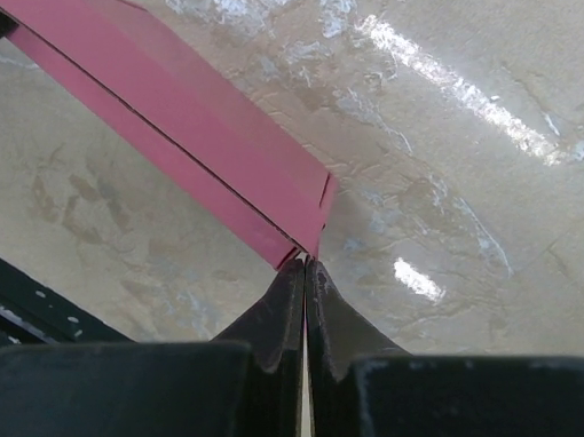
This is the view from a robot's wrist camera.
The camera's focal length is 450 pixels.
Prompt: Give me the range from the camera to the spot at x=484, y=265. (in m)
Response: 0.229 meters

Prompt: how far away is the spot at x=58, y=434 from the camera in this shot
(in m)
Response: 0.031 meters

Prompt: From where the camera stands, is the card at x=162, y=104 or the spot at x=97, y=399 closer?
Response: the spot at x=97, y=399

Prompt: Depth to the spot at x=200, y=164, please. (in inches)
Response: 5.1 inches

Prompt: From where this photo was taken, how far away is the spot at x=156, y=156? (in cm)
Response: 15.1 centimeters

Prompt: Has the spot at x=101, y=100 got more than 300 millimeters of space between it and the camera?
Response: no

